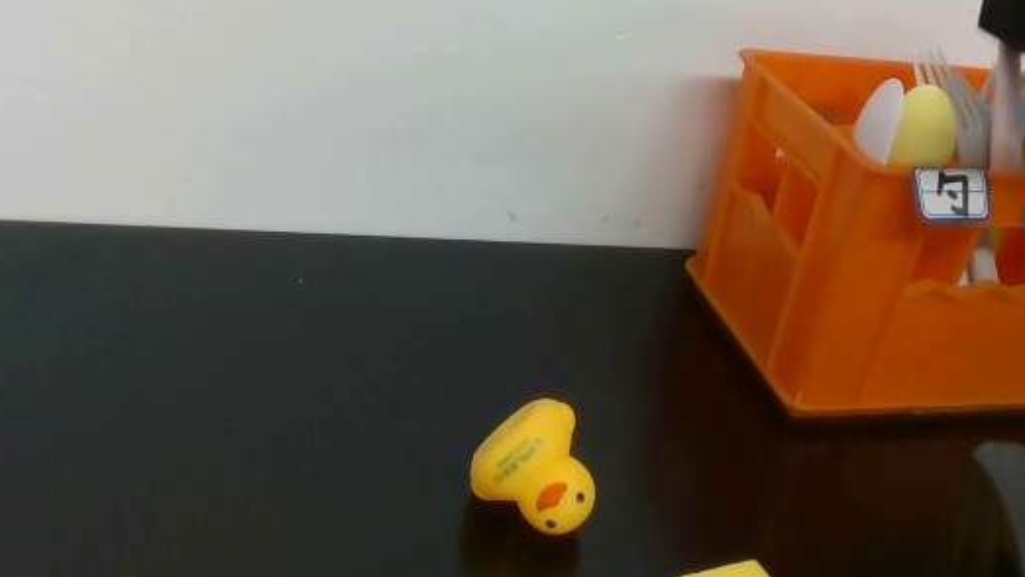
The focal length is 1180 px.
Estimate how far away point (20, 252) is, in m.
0.566
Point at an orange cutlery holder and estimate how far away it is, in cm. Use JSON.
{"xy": [821, 263], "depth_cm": 53.5}
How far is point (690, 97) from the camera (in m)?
0.653
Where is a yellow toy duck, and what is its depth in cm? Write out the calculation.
Location: (525, 464)
Edge pixels: (491, 434), (593, 489)
Size in the image = √((593 − 491)² + (489 − 434)²) = 116 px
Actual size ≈ 4.5 cm
Depth = focal length × actual size ÷ size in the image = 1180 × 4.5 ÷ 116 = 45.8 cm
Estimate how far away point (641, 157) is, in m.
0.665
